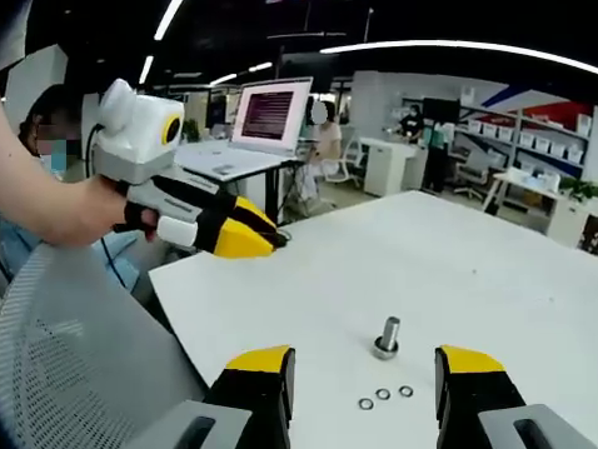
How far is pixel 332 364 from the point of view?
1.065ft

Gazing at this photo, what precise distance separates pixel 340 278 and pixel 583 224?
2941 mm

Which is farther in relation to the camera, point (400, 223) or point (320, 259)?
point (400, 223)

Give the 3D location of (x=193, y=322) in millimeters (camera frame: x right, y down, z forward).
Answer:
(-183, 156, 394)

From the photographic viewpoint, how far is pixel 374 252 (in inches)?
24.82

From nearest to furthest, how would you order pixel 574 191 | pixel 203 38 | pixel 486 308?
pixel 486 308 < pixel 574 191 < pixel 203 38

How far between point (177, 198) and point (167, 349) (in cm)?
22.3

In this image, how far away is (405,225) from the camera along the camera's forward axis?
79.4 cm

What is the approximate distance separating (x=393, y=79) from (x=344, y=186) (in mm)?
3262

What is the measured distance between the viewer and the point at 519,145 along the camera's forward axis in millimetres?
3505

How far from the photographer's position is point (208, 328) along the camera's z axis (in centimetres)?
38.4

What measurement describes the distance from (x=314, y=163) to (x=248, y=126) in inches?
69.21

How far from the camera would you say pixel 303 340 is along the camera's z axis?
1.207 ft

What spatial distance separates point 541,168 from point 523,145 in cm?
55.6

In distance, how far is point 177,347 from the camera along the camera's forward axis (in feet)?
1.091

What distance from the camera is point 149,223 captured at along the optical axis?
193 millimetres

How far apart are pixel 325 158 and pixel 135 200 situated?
253.5cm

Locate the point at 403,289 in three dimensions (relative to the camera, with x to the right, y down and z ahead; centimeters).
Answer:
(20.3, 13.0, 48.2)

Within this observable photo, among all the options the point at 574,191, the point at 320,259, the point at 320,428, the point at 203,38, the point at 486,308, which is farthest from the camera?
the point at 203,38

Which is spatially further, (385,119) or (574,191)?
(385,119)

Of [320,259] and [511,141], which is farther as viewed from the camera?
[511,141]

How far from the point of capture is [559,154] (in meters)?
2.874

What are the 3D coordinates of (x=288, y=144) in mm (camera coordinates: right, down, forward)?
(-38, -237, 766)
